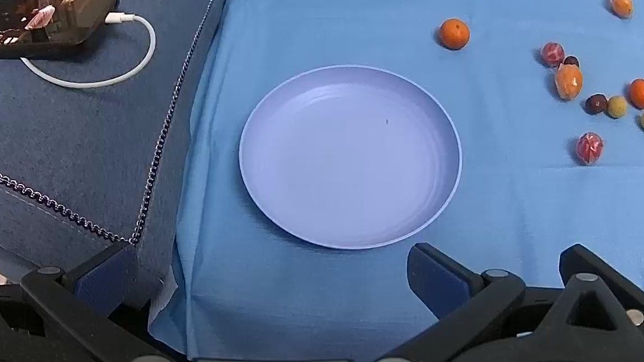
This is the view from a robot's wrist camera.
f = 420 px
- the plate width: 8.0 inches
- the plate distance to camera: 15.3 inches
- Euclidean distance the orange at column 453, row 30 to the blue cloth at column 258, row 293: 14.6 inches
